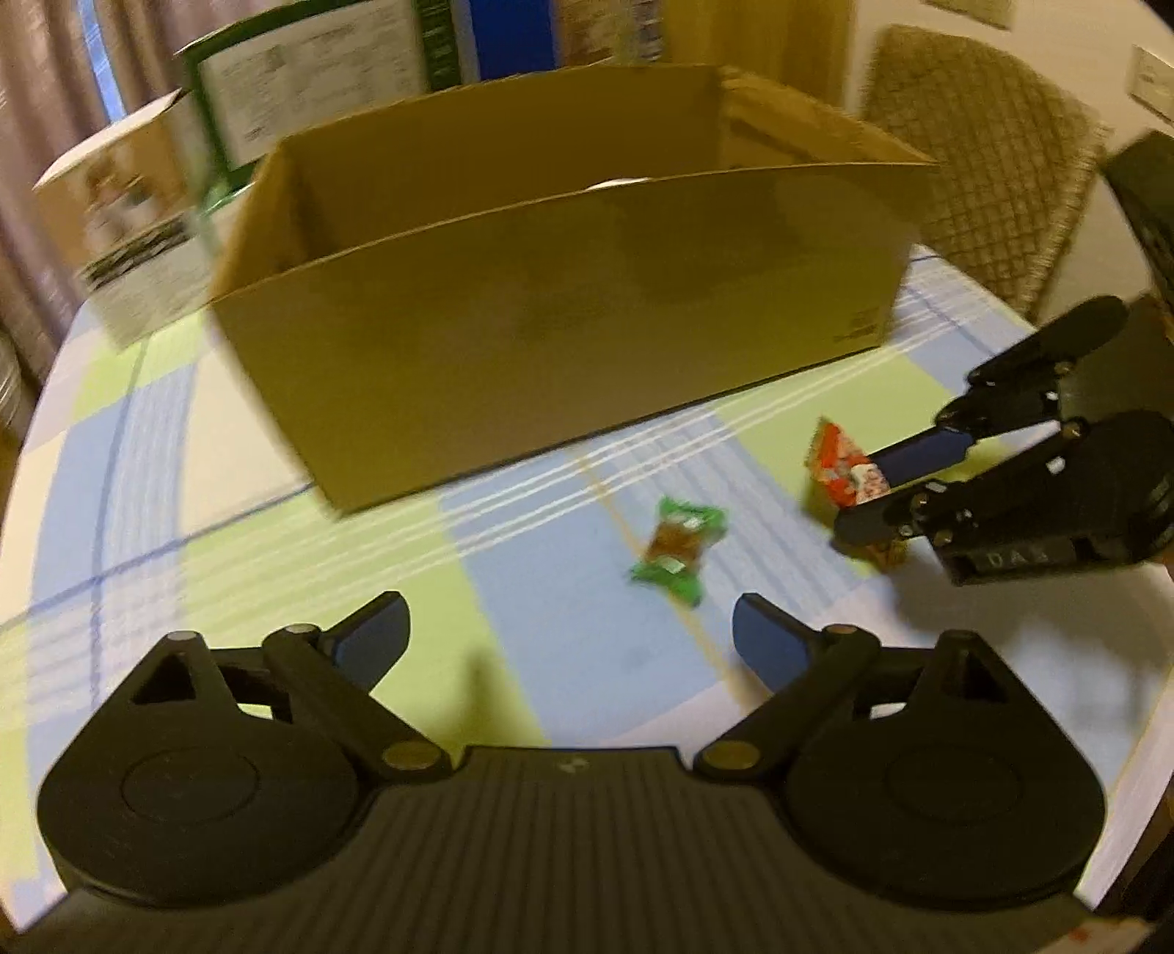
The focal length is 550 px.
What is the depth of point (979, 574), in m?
0.13
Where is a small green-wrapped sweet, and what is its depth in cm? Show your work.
Location: (687, 528)
Opposite edges: (665, 588), (699, 506)
Span in the image = sqrt((699 - 665)^2 + (588 - 506)^2) = 89 px
Actual span: about 3.8 cm
Depth = focal length * actual span / span in the image = 550 * 3.8 / 89 = 23.5 cm
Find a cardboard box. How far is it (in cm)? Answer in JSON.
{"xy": [430, 303], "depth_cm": 18.2}
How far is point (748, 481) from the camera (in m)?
0.25
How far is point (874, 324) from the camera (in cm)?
28.8
